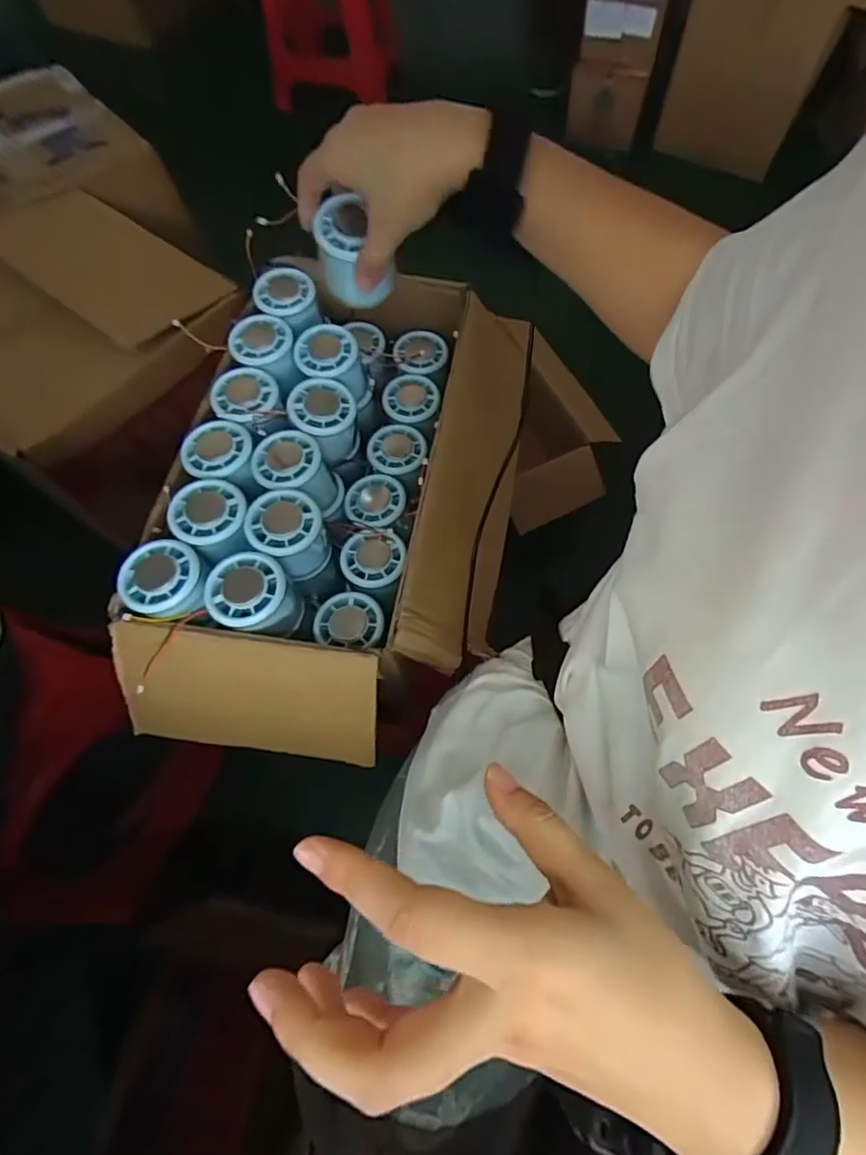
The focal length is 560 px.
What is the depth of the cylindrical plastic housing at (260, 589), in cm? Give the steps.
Edge pixels: (203, 600), (303, 600)
Actual size ≈ 7.8 cm
Apparent size = 303 - 203 = 100 px
Depth = focal length × actual size / apparent size = 560 × 7.8 / 100 = 43.7 cm
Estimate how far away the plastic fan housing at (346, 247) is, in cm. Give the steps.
Edge pixels: (325, 199), (375, 307)
Actual size ≈ 9.0 cm
Apparent size = √((375 - 325)² + (307 - 199)²) = 119 px
Depth = focal length × actual size / apparent size = 560 × 9.0 / 119 = 42.4 cm
